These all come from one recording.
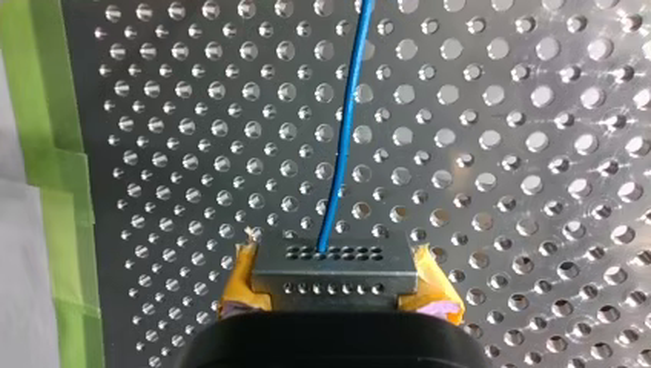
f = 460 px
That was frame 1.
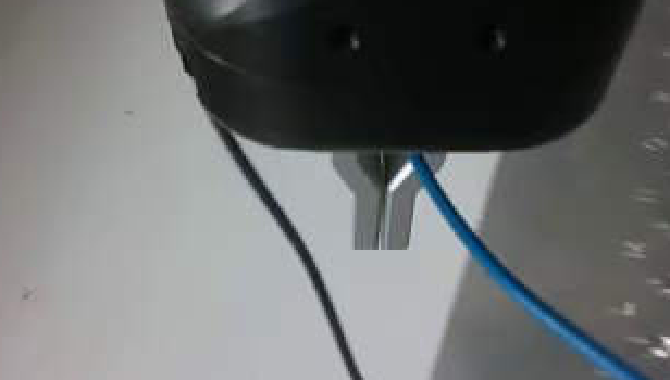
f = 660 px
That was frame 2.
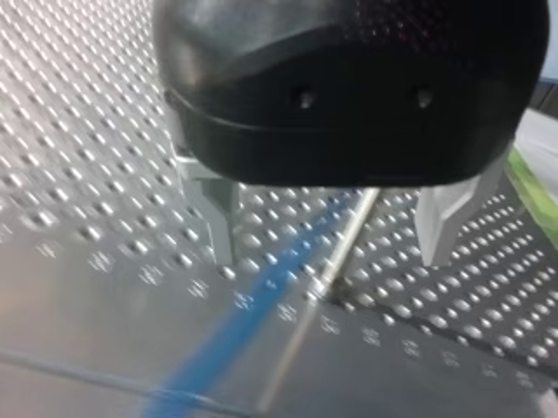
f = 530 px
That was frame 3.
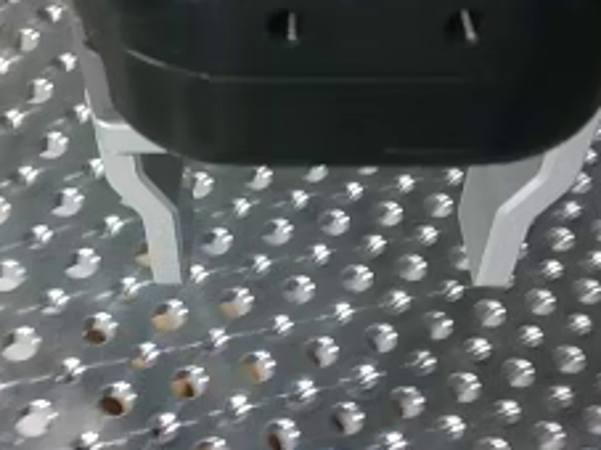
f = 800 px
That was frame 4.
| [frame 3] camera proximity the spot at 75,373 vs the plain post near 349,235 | The spot at 75,373. |
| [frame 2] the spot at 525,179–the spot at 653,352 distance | 7.1 centimeters. |
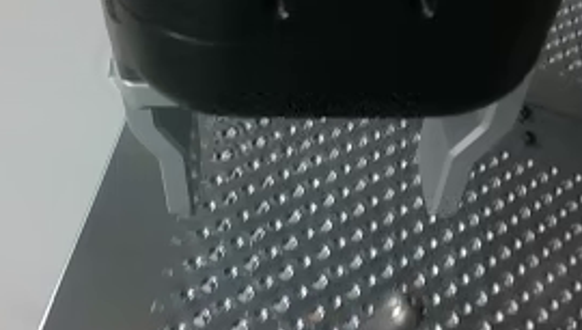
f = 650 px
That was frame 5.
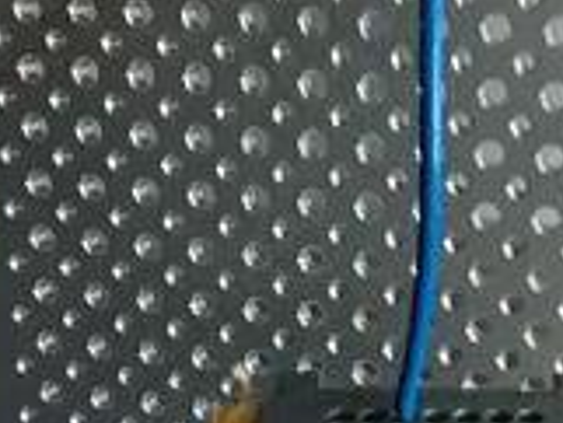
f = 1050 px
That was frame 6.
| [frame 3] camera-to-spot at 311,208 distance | 31.5 centimeters. |
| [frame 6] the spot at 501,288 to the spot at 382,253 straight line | 4.2 centimeters. |
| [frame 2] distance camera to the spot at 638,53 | 24.6 centimeters. |
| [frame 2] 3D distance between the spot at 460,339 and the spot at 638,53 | 12.7 centimeters. |
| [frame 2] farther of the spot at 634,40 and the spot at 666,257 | The spot at 634,40. |
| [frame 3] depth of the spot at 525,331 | 28.4 centimeters. |
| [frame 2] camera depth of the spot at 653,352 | 19.4 centimeters. |
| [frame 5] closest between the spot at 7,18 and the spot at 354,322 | The spot at 354,322. |
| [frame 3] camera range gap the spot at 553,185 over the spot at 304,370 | 32.1 centimeters. |
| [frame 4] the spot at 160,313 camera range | 22.3 centimeters. |
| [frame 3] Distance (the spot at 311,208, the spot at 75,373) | 17.4 centimeters. |
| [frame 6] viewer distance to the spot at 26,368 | 41.0 centimeters. |
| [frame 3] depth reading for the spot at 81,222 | 23.3 centimeters. |
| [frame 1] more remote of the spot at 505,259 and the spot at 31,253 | The spot at 31,253. |
